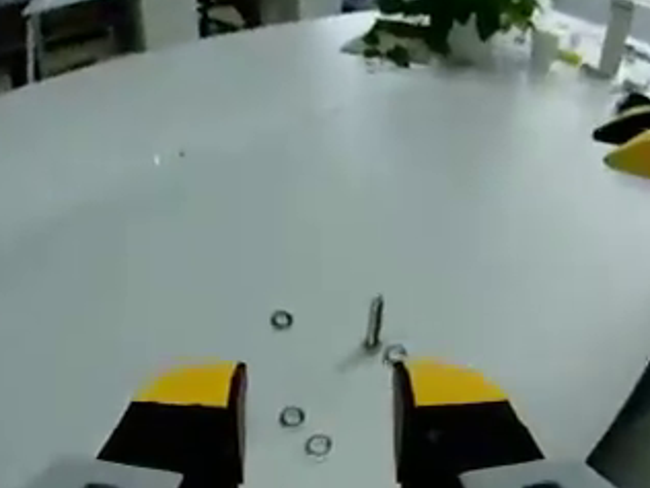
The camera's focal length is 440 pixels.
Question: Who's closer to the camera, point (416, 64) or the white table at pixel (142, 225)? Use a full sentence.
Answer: Between the white table at pixel (142, 225) and point (416, 64), the nearer to the camera turns out to be the white table at pixel (142, 225).

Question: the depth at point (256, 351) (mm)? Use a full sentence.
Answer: From where the picture was taken, point (256, 351) is about 353 millimeters away.

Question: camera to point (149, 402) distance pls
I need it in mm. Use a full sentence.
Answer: Relative to the camera, point (149, 402) sits at a depth of 85 millimeters.

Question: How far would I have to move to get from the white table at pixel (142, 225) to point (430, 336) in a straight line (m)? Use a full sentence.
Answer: From the white table at pixel (142, 225) to point (430, 336) it is 0.333 meters.

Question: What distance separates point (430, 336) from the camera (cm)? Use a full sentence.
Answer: The distance between the lens and point (430, 336) is 36.2 centimeters.

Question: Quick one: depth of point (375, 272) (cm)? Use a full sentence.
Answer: Point (375, 272) is at a depth of 42.2 centimeters.

